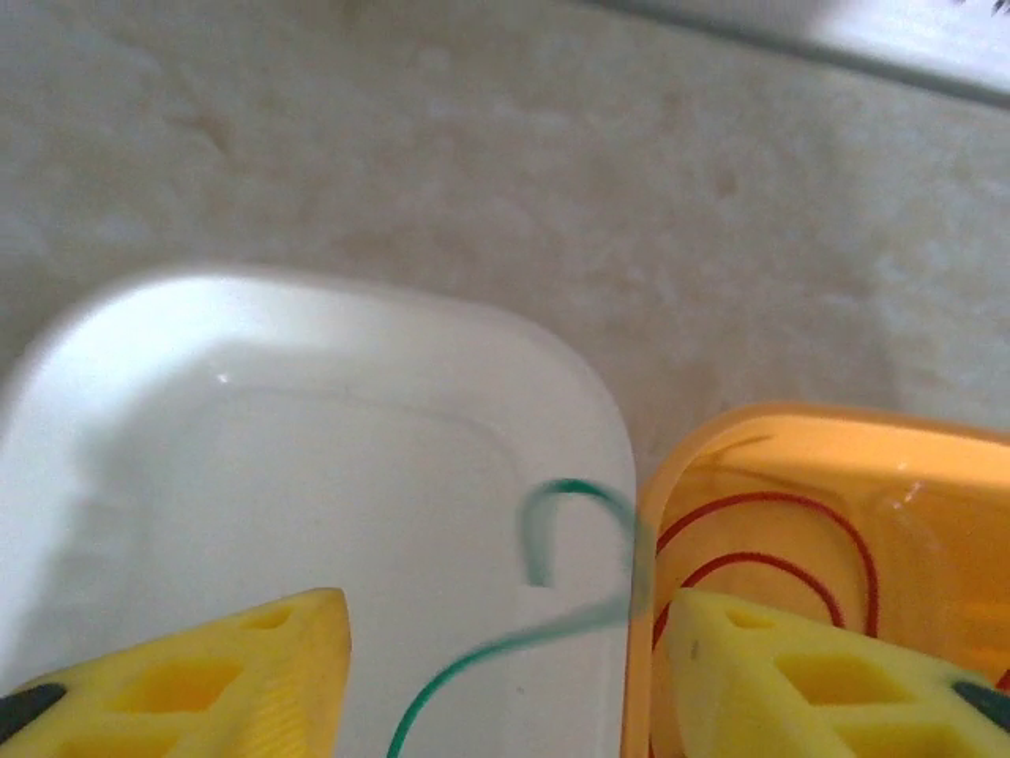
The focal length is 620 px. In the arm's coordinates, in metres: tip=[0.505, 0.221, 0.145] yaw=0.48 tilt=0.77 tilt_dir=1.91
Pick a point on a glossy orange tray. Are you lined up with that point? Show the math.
Glossy orange tray: pixel (920, 488)
Going straight down, the gripper lands at: (458, 600)
Gap right in the image ≈ 0.173 m
Gap up in the image ≈ 0.038 m
Image right, in the arm's axes = (cos(yaw), sin(yaw)) = (cos(0.48), sin(0.48)) = (0.887, 0.462)
Image up, in the arm's axes = (-sin(yaw), cos(yaw)) = (-0.462, 0.887)
Move = gap right × image right + gap up × image up = 0.173 × (0.887, 0.462) + 0.038 × (-0.462, 0.887) = (0.136, 0.114) m
Goal = tip + move = (0.505, 0.221) + (0.136, 0.114) = (0.641, 0.335) m
Length of the move = √(0.136² + 0.114²) = 0.177 m
Lined up (within 0.02 m)? 0.177 ≥ 0.02, so no
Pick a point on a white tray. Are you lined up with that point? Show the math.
White tray: pixel (226, 441)
Going straight down, the gripper lands at: (458, 600)
Gap right in the image ≈ -0.081 m
Gap up in the image ≈ 0.053 m
Image right, in the arm's axes = (cos(yaw), sin(yaw)) = (cos(0.48), sin(0.48)) = (0.887, 0.462)
Image up, in the arm's axes = (-sin(yaw), cos(yaw)) = (-0.462, 0.887)
Move = gap right × image right + gap up × image up = -0.081 × (0.887, 0.462) + 0.053 × (-0.462, 0.887) = (-0.096, 0.010) m
Goal = tip + move = (0.505, 0.221) + (-0.096, 0.010) = (0.409, 0.231) m
Length of the move = √((-0.096)² + 0.010²) = 0.097 m
Lined up (within 0.02 m)? 0.097 ≥ 0.02, so no
